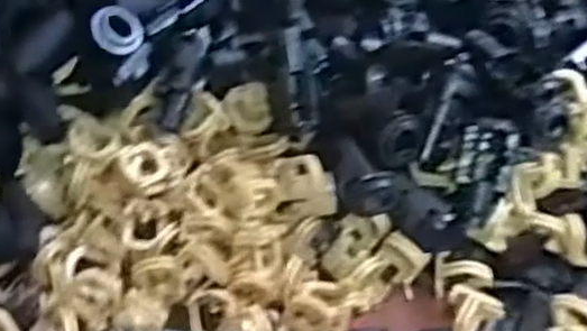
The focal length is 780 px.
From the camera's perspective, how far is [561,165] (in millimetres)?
429

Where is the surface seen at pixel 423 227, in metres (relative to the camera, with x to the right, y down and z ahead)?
(0.063, 0.030, 0.410)

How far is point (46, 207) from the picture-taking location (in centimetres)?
39.4

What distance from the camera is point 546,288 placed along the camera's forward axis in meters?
0.41

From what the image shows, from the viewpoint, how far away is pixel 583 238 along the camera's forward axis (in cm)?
41.6

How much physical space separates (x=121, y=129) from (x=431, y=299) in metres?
0.18

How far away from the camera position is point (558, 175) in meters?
0.43

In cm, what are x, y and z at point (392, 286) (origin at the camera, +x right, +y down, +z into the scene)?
(4.7, 5.9, 41.2)

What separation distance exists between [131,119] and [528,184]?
0.20 m

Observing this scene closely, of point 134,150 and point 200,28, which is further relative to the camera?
point 200,28

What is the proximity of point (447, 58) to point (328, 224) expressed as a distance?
10.8 centimetres

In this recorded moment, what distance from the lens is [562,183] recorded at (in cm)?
42.6

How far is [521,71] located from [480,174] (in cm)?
6.6

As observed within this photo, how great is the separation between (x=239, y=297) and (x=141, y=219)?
6.0cm

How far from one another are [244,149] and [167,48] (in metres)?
0.07

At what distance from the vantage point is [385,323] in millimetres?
414

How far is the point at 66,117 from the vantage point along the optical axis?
0.41 meters

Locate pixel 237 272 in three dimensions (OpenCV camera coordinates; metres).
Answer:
(-0.027, 0.050, 0.377)

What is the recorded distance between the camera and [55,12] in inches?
16.20
